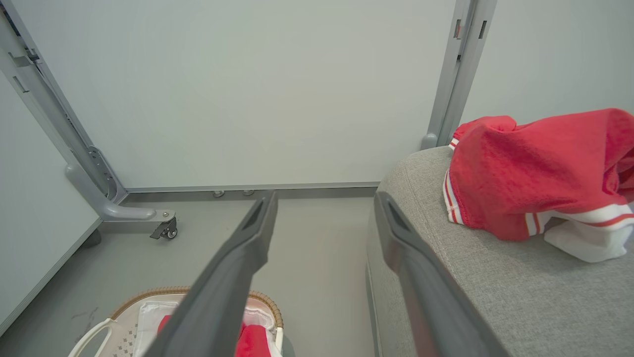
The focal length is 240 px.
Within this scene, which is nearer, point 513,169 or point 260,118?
point 513,169

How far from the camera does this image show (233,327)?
0.066m

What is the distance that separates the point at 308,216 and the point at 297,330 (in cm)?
32.3

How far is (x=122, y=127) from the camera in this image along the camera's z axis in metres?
0.660

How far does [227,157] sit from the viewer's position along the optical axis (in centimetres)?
71.7

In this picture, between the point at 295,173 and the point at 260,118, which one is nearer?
the point at 260,118

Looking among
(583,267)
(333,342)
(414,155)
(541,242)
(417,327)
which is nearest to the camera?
(417,327)

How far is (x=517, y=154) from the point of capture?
0.629 feet

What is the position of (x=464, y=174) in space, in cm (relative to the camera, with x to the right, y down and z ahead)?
(15.3, -0.4, 24.8)

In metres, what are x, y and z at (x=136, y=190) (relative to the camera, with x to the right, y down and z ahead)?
(-0.596, 0.040, 0.796)

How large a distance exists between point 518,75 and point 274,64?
57.7 centimetres

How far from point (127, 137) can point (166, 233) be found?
0.294 meters

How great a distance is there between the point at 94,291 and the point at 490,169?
0.852m

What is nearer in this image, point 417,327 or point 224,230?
point 417,327

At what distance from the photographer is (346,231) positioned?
27.49 inches

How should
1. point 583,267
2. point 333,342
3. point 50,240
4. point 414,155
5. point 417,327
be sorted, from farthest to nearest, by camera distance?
1. point 50,240
2. point 333,342
3. point 414,155
4. point 583,267
5. point 417,327

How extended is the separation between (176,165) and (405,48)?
0.703 metres

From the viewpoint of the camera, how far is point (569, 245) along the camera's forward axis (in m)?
0.194

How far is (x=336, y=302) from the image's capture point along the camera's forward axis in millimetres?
536

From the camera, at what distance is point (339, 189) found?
2.801 feet

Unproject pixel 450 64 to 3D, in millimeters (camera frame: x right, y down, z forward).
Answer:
(312, -264, 556)

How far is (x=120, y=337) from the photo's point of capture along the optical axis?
392 mm

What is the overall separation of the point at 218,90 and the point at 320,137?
0.285 m
